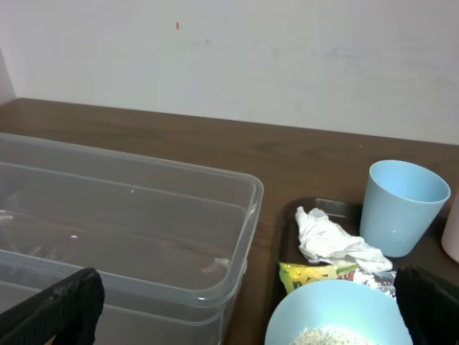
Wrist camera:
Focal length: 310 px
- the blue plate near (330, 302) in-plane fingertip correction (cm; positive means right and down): [6.2, 12.1]
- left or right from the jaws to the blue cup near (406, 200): right
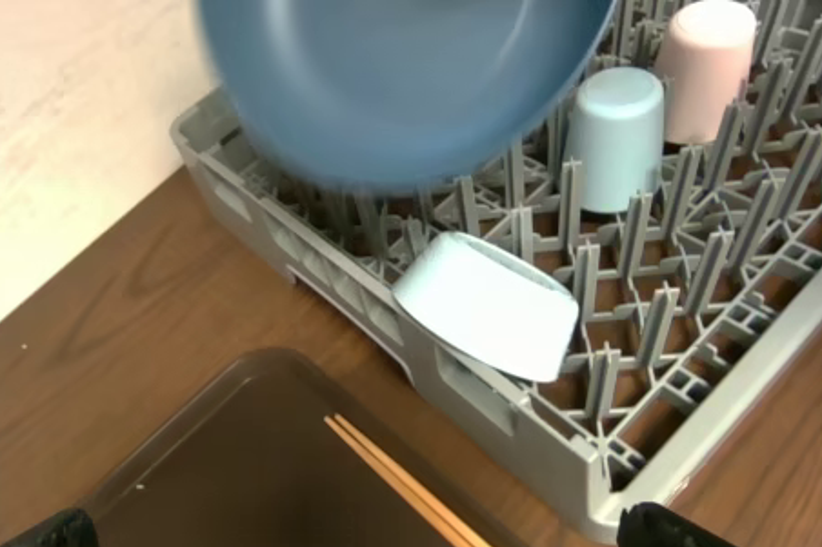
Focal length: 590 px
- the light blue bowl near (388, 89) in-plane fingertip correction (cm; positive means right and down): [1.6, -4.8]
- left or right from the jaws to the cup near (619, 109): right
